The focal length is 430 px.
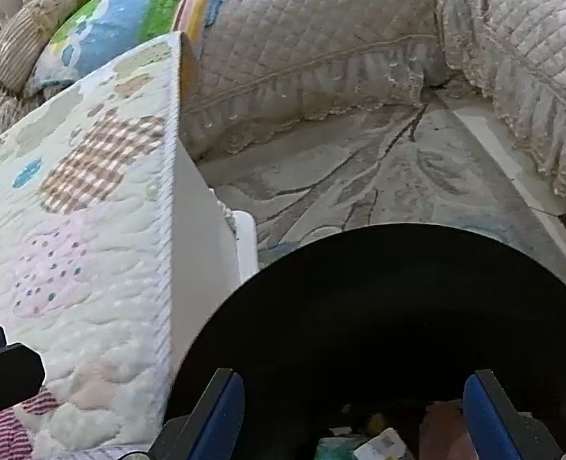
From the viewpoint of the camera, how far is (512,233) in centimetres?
71.8

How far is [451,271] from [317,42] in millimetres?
883

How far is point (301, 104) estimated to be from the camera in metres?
1.055

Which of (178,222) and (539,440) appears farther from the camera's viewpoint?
(178,222)

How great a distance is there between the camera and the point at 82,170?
1.084ft

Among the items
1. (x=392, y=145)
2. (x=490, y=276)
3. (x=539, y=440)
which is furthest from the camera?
(x=392, y=145)

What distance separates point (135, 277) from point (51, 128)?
32.3cm

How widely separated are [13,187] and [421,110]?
3.063ft

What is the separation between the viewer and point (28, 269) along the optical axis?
0.901 feet

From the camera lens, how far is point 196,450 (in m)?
0.084

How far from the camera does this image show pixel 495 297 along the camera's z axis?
0.187 m

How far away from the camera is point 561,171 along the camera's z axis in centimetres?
62.2

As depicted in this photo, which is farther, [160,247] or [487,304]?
[160,247]

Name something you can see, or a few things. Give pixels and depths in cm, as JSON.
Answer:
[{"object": "quilt-covered table", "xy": [93, 221], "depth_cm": 27.5}, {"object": "black bin", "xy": [273, 332], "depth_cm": 22.2}]

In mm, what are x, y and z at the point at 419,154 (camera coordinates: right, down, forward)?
(303, -175, 927)

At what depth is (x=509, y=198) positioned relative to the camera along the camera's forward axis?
0.770 m

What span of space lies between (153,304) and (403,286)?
0.132 meters

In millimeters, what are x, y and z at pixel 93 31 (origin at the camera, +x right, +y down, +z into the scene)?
(-470, -481, 888)
